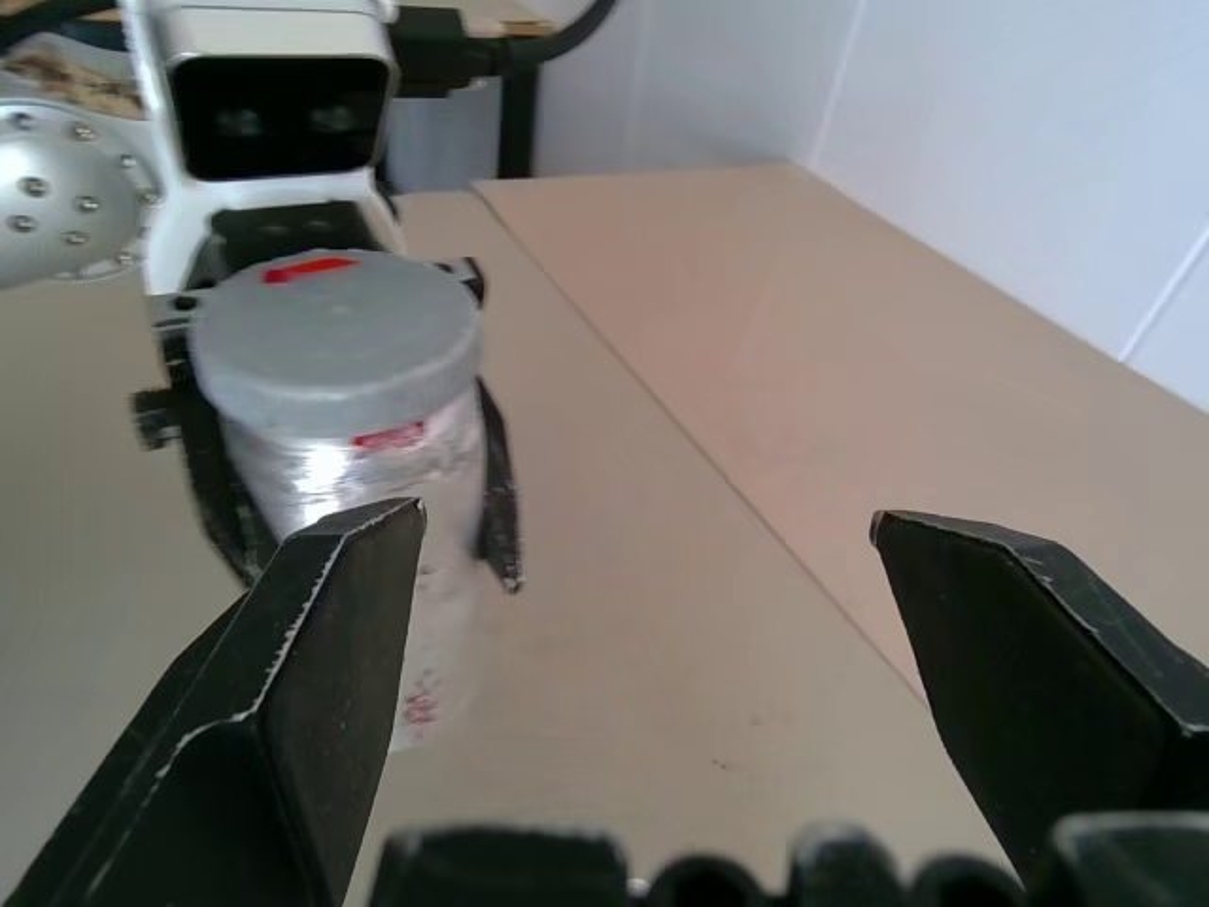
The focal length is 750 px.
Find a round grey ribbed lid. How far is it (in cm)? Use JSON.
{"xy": [359, 348], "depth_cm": 12.8}
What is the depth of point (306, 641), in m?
0.064
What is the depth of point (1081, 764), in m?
0.065
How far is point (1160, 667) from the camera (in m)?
0.061
